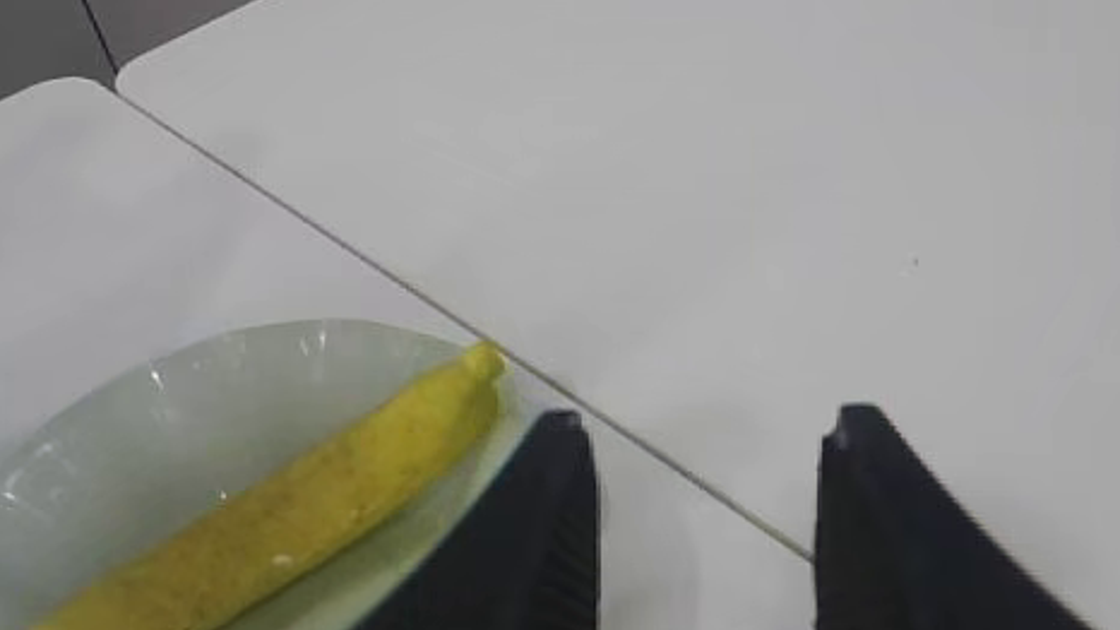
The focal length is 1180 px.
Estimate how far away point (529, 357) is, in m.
0.543
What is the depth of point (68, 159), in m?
0.692
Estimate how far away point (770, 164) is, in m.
0.646
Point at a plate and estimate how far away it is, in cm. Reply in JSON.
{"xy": [82, 460], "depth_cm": 45.2}
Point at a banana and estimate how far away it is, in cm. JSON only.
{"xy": [253, 542], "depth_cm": 42.8}
